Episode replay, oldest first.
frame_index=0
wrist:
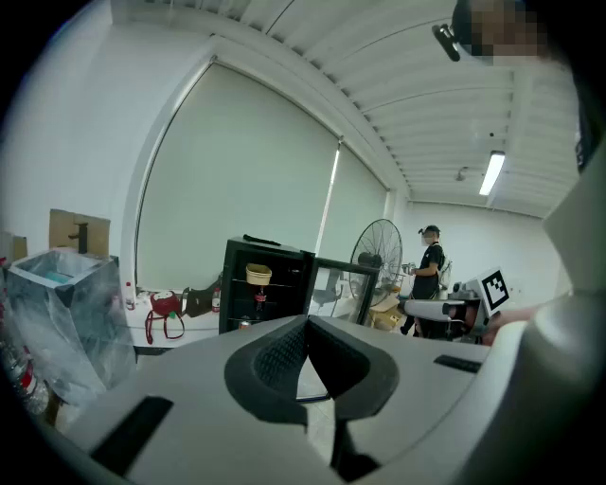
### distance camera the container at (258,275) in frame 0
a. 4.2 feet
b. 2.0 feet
b. 2.0 feet

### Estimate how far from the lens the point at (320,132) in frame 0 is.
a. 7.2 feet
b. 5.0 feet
b. 5.0 feet

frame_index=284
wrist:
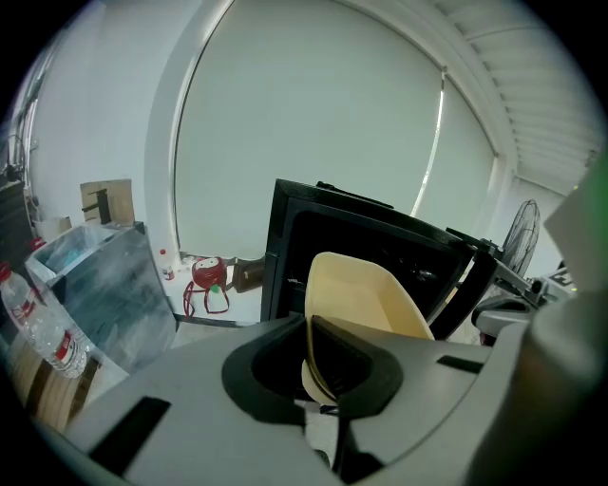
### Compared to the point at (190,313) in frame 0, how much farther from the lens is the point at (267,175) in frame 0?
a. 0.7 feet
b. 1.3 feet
b. 1.3 feet

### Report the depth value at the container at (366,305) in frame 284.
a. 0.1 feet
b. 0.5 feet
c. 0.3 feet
b. 0.5 feet

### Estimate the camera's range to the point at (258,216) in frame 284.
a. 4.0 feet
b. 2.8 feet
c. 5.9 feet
b. 2.8 feet

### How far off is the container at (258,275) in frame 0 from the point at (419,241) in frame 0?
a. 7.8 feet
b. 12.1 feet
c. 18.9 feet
b. 12.1 feet

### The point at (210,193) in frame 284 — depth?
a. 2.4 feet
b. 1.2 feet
a. 2.4 feet

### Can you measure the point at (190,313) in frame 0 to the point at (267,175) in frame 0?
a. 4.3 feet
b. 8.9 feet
a. 4.3 feet

